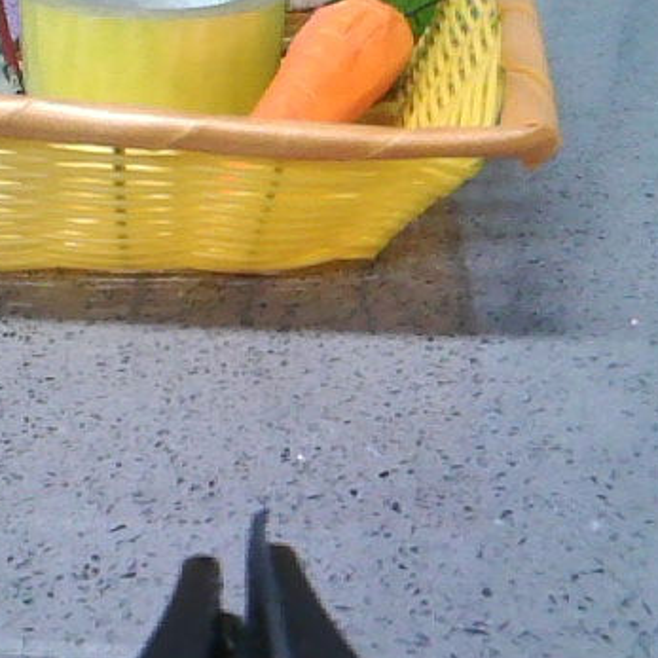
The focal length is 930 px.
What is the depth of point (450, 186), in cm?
24.9
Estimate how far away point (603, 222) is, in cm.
32.5
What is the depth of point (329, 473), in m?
0.219
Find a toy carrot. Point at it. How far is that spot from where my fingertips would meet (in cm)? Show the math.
Where the fingertips would meet: pixel (247, 624), depth ≈ 11.7 cm
Toy carrot: pixel (349, 54), depth ≈ 33.7 cm
Forward = object depth - fingertip depth = 33.7 - 11.7 = 22.0 cm
Right of the fingertips ≈ 4.2 cm
Down from the fingertips ≈ -14.5 cm
Total distance = sqrt(forward^2 + right^2 + down^2) = sqrt(22.0^2 + 4.2^2 + (-14.5)^2) = 26.7 cm
